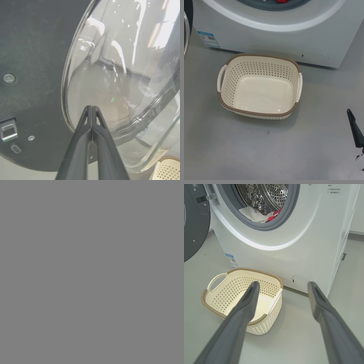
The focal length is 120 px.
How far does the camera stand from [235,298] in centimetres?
52.2

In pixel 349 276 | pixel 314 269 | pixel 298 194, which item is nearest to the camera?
pixel 298 194

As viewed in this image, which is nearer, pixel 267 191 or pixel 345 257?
pixel 267 191

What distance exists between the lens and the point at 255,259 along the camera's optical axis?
576 millimetres

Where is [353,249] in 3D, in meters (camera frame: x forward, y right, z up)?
(0.816, 0.535, 0.165)

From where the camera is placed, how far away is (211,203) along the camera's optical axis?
48.3 centimetres

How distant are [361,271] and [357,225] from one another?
313mm

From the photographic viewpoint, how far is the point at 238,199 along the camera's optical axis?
488 millimetres

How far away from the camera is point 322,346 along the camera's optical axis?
385mm

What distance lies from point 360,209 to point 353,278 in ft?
1.34

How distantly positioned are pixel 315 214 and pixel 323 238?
2.66 inches

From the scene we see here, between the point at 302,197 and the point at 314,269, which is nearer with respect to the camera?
the point at 302,197

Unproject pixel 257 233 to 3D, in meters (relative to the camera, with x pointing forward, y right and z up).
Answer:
(0.476, -0.060, 0.151)

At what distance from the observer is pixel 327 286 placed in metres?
0.44

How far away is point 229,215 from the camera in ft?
1.63

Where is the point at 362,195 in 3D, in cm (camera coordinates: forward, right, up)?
(65.3, 47.3, 42.3)

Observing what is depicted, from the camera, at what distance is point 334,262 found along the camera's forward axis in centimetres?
37.2

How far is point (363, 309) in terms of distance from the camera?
45.7 centimetres

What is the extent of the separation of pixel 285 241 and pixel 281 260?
3.47 inches

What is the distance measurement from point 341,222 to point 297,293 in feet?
1.25

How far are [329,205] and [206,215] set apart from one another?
0.39 m

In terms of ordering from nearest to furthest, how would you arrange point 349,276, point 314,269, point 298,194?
point 298,194 → point 314,269 → point 349,276
